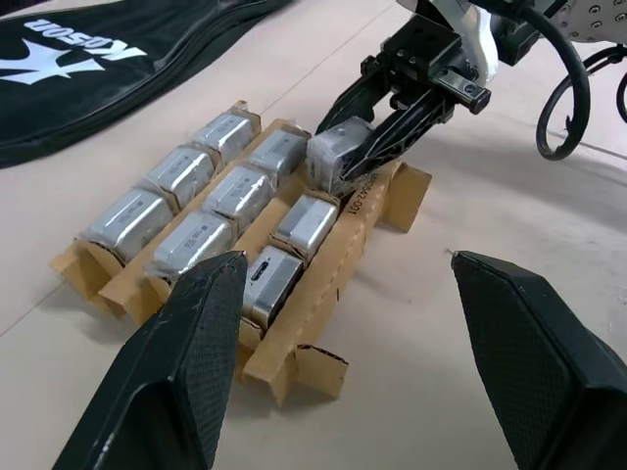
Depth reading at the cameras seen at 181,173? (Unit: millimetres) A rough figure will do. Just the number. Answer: 233
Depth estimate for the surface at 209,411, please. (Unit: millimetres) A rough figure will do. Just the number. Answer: 70
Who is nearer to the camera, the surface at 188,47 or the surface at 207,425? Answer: surface at 207,425
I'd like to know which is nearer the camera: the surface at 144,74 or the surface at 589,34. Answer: surface at 589,34
